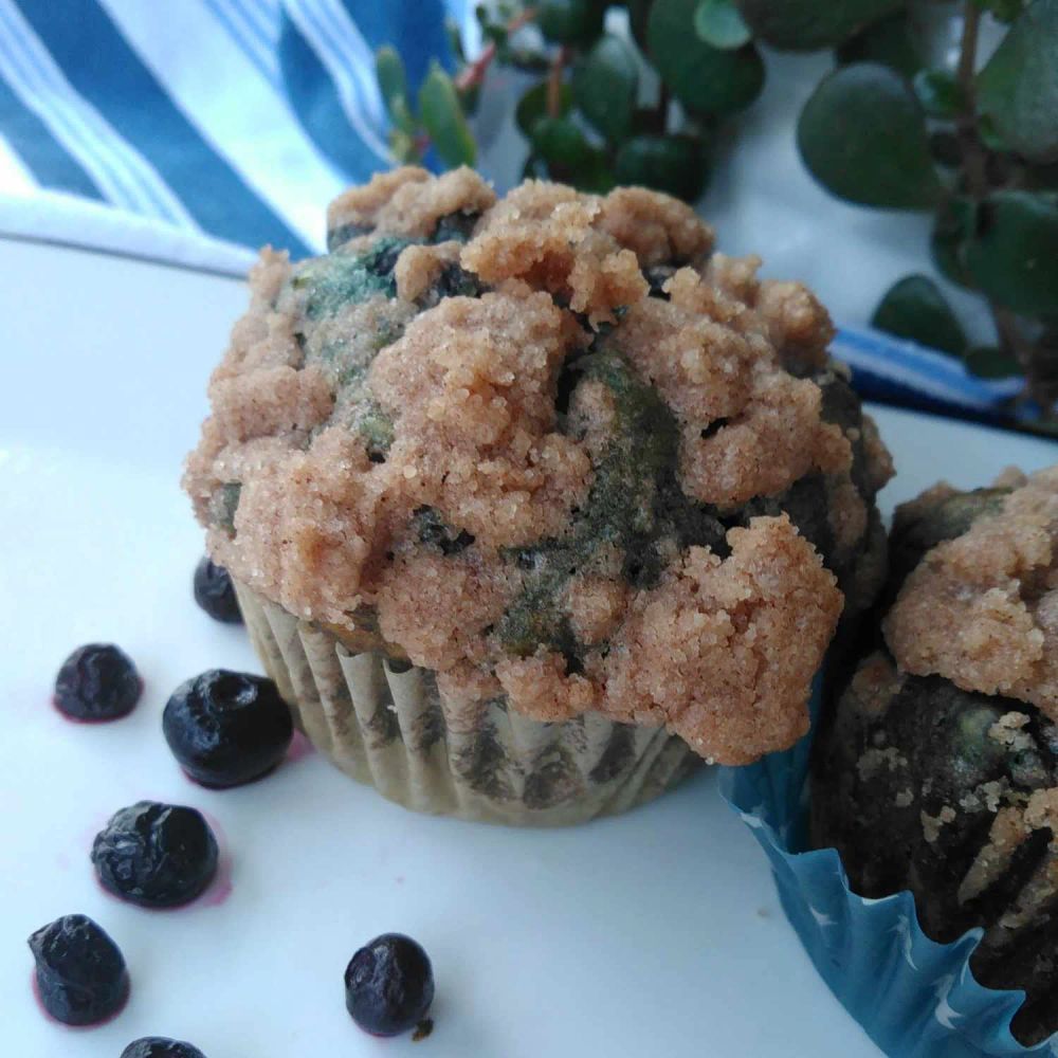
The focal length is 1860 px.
<question>Who is nearer to the camera, the blueberry muffin at (534, 496) or the green succulent leaf at (869, 140)?</question>
<answer>The blueberry muffin</answer>
<question>4 centimetres: is the green succulent leaf at (869, 140) wider than that? Write 1 for yes and 0 for no.</question>
<answer>0</answer>
<question>Could you tell me the width of the loose blueberry at (226, 727)? I need it in centimeters.</question>
<answer>1.5 centimetres</answer>
<question>How much is the width of the blueberry muffin at (534, 496)? I need it in centimeters.</question>
<answer>6.8 centimetres</answer>
<question>How far away does the loose blueberry at (226, 727) sit from the point where this was shot? I need it in centimeters.</question>
<answer>20.8 centimetres</answer>
